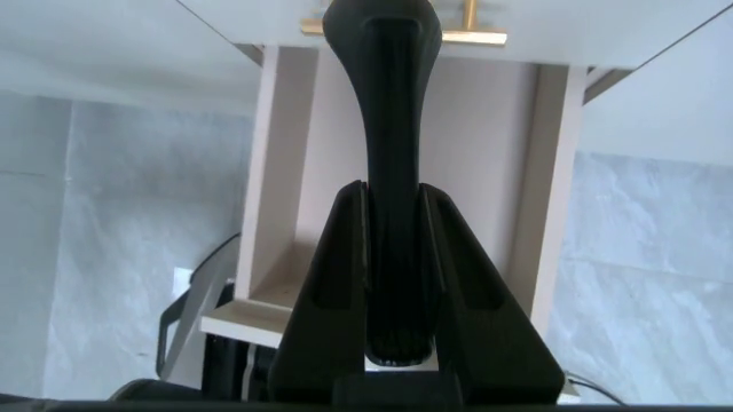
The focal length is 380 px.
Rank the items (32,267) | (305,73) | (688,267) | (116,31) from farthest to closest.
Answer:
(32,267)
(688,267)
(305,73)
(116,31)

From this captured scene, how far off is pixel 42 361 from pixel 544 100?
158.4 cm

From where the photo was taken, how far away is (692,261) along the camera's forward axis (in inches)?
32.12

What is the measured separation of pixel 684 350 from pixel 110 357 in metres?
1.62

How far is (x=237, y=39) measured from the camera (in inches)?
14.55

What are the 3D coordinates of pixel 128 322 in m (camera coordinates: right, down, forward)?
(-0.756, 0.375, 1.180)

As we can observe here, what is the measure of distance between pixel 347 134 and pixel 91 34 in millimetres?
332

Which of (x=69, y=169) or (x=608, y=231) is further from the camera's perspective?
(x=69, y=169)

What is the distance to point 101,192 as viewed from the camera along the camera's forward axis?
1.14 metres

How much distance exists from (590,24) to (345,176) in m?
0.37

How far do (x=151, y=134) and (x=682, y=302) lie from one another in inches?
56.69

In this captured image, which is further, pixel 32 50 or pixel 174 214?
pixel 174 214

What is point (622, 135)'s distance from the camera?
66.3 cm

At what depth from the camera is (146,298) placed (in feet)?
3.80

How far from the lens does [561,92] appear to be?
16.53 inches

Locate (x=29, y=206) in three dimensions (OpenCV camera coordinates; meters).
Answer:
(-0.953, 0.003, 1.042)

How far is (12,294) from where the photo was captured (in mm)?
1048

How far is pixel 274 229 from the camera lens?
497 millimetres

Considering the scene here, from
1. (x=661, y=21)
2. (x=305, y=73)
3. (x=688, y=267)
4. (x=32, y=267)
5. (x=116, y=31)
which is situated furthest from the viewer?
(x=32, y=267)

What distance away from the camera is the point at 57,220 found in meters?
1.14

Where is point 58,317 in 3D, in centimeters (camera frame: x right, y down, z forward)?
(-102.3, 37.6, 122.7)

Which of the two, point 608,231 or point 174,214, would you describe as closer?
point 608,231

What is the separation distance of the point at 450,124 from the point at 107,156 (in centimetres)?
108.0
